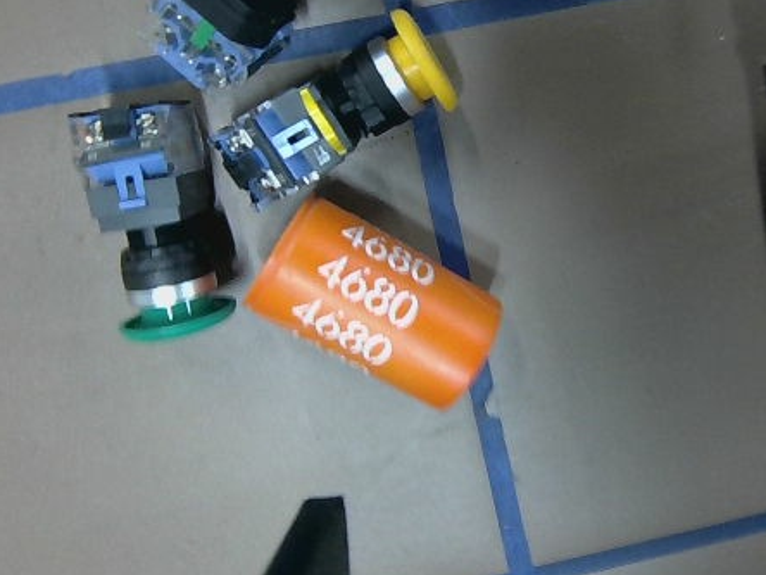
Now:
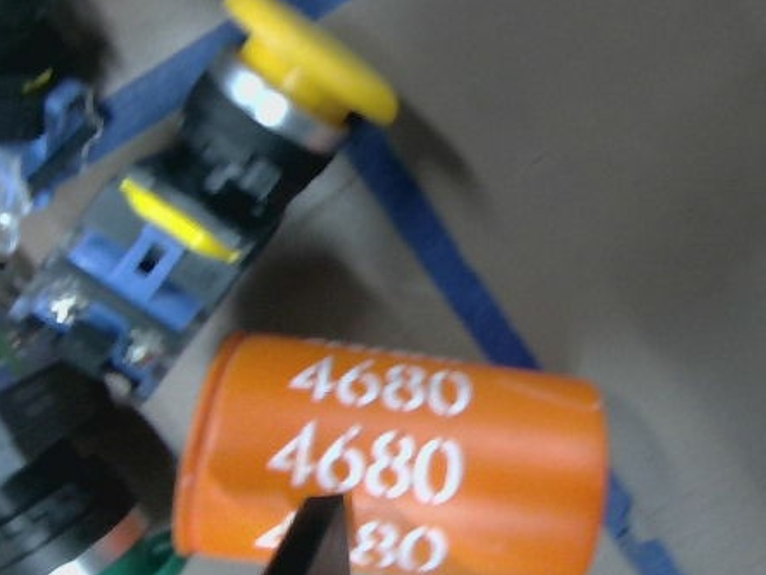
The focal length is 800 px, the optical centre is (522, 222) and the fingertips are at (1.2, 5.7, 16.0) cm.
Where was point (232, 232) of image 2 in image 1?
[348, 139]
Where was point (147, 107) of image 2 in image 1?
[311, 45]
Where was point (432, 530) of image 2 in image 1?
[386, 340]
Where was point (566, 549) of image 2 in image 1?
[450, 384]
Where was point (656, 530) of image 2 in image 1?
[500, 411]
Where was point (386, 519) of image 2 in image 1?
[366, 324]
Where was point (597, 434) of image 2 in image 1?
[493, 326]
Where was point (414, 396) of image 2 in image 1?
[404, 265]
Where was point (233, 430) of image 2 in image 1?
[305, 244]
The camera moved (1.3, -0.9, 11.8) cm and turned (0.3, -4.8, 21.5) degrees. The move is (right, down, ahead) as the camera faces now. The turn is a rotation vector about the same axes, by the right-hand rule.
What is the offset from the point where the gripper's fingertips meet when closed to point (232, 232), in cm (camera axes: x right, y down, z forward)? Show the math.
Match in image 1: (348, 139)
Lens distortion: small
Without the rotation = (348, 139) rotated by (-0.3, 4.8, -21.5) degrees = (398, 201)
Shift in x = 398 - 232 = 166 px
Pixels from centre = 398 - 522 = -124 px
Depth = (focal length · move right - pixels from centre · move ahead) / shift = (800 · 1.3 - (-124) · 11.8) / 166 = (1040 - (-1463.2)) / 166 = 2503.2 / 166 = 15.1 cm
Right of the camera = (x - centre x) · depth / focal length = (232 - 522) · 15.1 / 800 = -5.5 cm
Down from the camera = (y - centre y) · depth / focal length = (232 - 222) · 15.1 / 800 = 0.2 cm
From the fingertips = (right, down, depth) - fingertips = (-5.5, 0.2, 15.1) - (1.2, 5.7, 16.0) = (-6.7, -5.5, -0.9) cm
Would the fingertips close on that exact spot? no
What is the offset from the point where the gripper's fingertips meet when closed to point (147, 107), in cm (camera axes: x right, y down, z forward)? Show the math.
Match in image 1: (311, 45)
Lens distortion: small
Without the rotation = (311, 45) rotated by (-0.3, 4.8, -21.5) degrees = (332, 128)
Shift in x = 332 - 147 = 185 px
Pixels from centre = 332 - 522 = -190 px
Depth = (focal length · move right - pixels from centre · move ahead) / shift = (800 · 1.3 - (-190) · 11.8) / 185 = (1040 - (-2242)) / 185 = 3282 / 185 = 17.7 cm
Right of the camera = (x - centre x) · depth / focal length = (147 - 522) · 17.7 / 800 = -8.3 cm
Down from the camera = (y - centre y) · depth / focal length = (107 - 222) · 17.7 / 800 = -2.5 cm
From the fingertips = (right, down, depth) - fingertips = (-8.3, -2.5, 17.7) - (1.2, 5.7, 16.0) = (-9.5, -8.2, 1.7) cm
Would the fingertips close on that exact spot? no
